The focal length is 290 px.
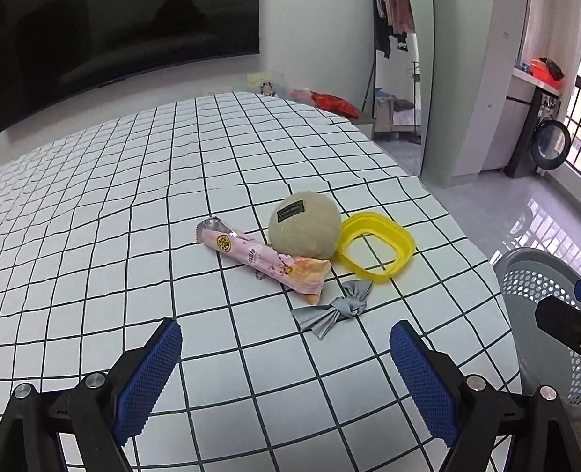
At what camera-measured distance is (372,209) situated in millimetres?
313

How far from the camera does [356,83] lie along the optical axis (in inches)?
57.13

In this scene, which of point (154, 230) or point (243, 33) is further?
point (243, 33)

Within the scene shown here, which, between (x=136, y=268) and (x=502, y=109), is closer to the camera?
(x=136, y=268)

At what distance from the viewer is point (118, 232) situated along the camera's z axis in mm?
281

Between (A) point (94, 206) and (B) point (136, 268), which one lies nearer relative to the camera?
(B) point (136, 268)

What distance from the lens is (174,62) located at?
105.3 cm

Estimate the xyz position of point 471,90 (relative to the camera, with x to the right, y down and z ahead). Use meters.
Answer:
(1.008, -0.816, 1.215)

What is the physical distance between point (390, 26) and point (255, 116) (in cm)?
121.8

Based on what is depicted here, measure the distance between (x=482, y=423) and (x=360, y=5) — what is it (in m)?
1.68

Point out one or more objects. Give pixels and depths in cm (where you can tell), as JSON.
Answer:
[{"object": "yellow ring", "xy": [374, 249]}, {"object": "grey crumpled wrapper", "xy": [335, 307], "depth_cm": 20.6}, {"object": "standing mirror", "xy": [398, 47]}, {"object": "black TV", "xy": [117, 25], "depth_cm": 81.3}, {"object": "checked bed cover", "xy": [98, 258], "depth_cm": 25.3}, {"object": "pink snack wrapper", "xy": [263, 261], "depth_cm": 22.0}]

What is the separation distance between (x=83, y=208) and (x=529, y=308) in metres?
0.71

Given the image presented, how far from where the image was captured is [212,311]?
219 millimetres

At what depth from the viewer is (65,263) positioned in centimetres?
24.5

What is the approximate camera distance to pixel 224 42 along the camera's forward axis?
3.517 feet

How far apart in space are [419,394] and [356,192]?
0.914ft

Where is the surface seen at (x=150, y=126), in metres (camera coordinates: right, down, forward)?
(-0.277, -0.220, 0.493)

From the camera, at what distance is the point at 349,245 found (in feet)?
0.90
